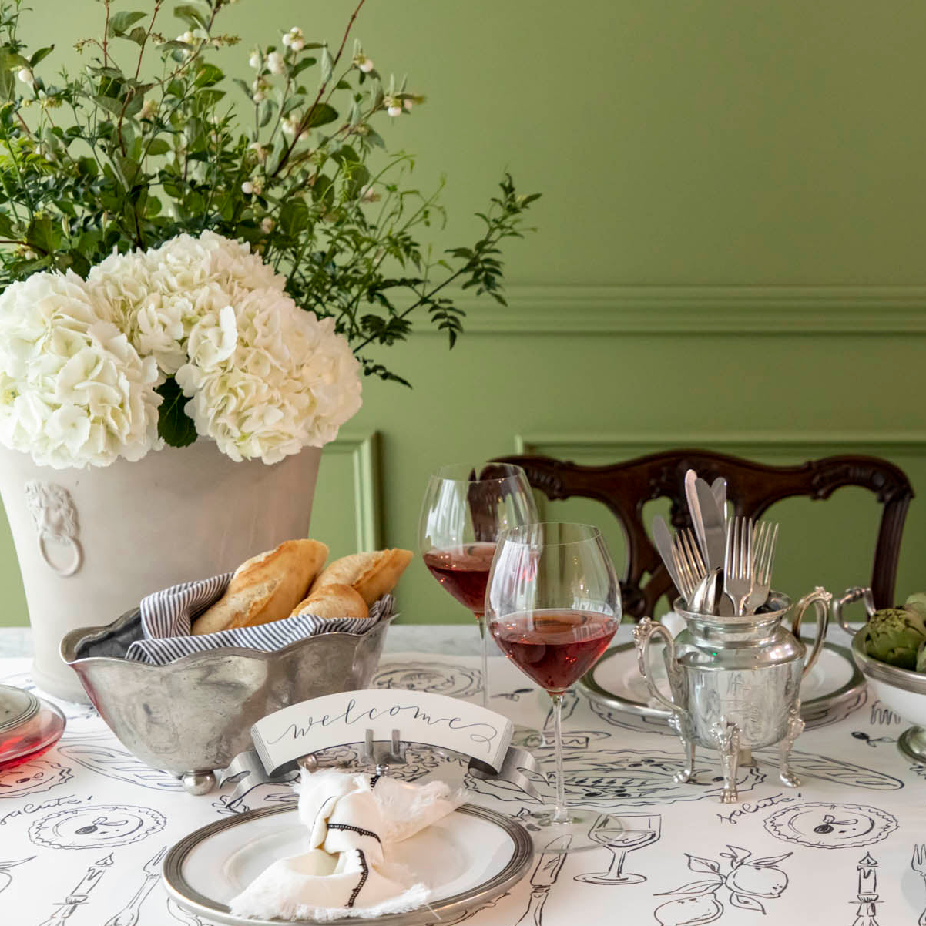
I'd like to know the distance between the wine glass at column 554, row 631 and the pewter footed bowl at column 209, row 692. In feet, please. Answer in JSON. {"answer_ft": 1.0}
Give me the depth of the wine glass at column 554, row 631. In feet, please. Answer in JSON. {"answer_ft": 4.9}
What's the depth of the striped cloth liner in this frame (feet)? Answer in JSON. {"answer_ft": 5.7}
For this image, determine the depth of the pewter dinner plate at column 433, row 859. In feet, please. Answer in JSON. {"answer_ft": 4.8}
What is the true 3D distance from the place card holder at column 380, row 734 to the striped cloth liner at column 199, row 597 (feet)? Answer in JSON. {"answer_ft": 0.8}
